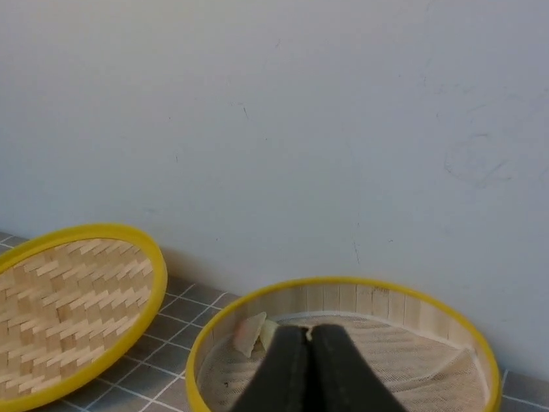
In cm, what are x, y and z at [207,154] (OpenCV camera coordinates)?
(-7.5, -5.8, 66.8)

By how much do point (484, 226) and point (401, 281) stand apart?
109 mm

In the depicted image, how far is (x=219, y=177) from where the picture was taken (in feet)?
2.209

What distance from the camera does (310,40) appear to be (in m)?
0.564

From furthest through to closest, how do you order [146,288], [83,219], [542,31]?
1. [83,219]
2. [146,288]
3. [542,31]

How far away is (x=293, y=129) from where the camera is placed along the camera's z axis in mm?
608

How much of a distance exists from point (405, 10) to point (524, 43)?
103mm

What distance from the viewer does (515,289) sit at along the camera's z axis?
0.565 m

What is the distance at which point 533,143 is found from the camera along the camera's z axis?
1.675ft

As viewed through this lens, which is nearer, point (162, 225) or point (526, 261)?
point (526, 261)

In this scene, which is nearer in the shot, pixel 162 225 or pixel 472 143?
pixel 472 143

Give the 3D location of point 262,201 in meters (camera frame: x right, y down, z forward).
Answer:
(-0.014, -0.005, 0.660)

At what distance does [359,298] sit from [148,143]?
30.4 centimetres

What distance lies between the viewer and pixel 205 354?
52.9 centimetres

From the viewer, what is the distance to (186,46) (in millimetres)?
626

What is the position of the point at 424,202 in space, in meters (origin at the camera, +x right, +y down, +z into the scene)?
(0.146, -0.003, 0.574)

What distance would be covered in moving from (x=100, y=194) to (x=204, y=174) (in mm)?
168

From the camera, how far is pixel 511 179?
1.739 feet

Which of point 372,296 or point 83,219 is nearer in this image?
point 372,296

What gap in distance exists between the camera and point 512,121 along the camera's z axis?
0.511 meters

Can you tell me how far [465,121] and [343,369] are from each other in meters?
0.482

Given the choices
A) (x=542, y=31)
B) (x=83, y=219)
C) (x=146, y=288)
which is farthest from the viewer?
(x=83, y=219)

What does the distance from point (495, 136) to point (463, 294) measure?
0.543 feet
